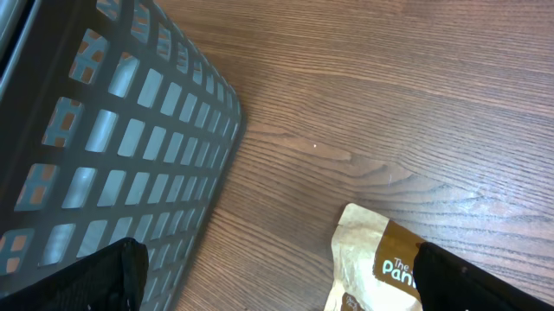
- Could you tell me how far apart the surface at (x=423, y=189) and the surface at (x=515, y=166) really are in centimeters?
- roughly 8.5 centimeters
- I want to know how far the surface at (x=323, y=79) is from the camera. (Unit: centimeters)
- About 34.8 centimeters.
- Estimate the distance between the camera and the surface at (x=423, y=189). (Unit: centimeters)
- That's 29.3 centimeters.
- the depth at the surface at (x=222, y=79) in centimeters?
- The camera is 29.5 centimeters from the surface at (x=222, y=79).
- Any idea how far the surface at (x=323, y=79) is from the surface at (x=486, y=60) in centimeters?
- Around 17.2 centimeters.
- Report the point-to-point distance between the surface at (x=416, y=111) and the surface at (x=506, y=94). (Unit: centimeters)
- Straight line: 8.4 centimeters.
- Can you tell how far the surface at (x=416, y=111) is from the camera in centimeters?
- Maybe 30.7 centimeters.
